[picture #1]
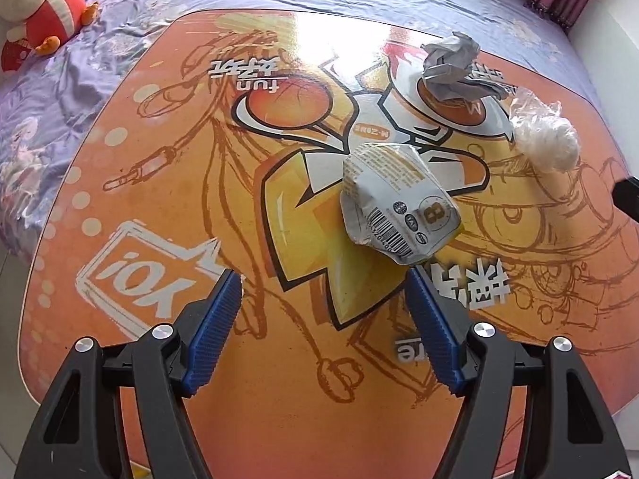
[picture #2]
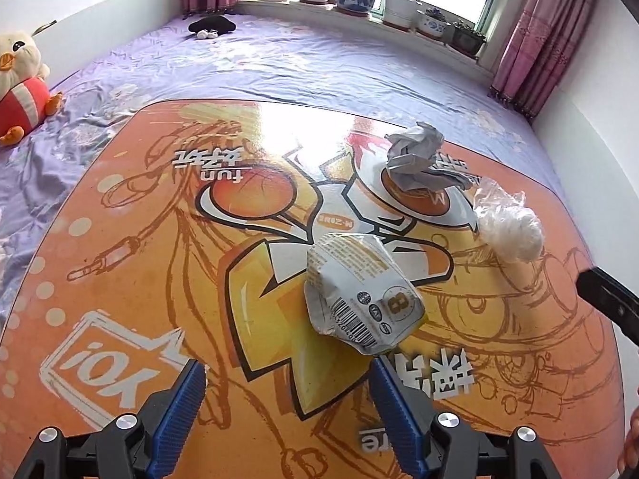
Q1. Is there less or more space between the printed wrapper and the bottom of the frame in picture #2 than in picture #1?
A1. less

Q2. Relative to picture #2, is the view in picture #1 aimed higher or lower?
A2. lower

